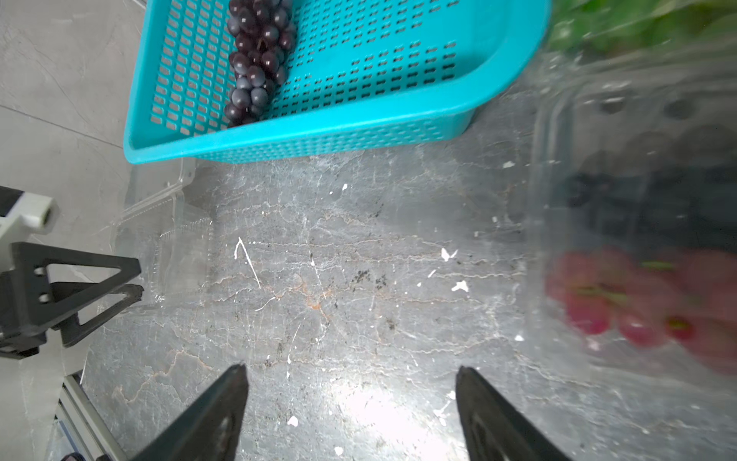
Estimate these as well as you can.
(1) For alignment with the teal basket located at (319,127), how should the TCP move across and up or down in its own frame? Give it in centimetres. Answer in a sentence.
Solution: To line the gripper up with the teal basket located at (319,127) in its own frame, it should move 2.1 centimetres to the left and 7.2 centimetres up.
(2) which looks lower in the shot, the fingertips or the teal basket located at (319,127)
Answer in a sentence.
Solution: In the shot, the fingertips appear lower than the teal basket located at (319,127).
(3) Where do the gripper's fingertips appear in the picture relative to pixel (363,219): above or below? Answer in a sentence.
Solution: In the picture, the gripper's fingertips are below pixel (363,219).
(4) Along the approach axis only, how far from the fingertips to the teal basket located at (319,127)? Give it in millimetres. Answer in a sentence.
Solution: Depth-wise, along the approach, the teal basket located at (319,127) lies in front of the fingers by 86 millimetres.
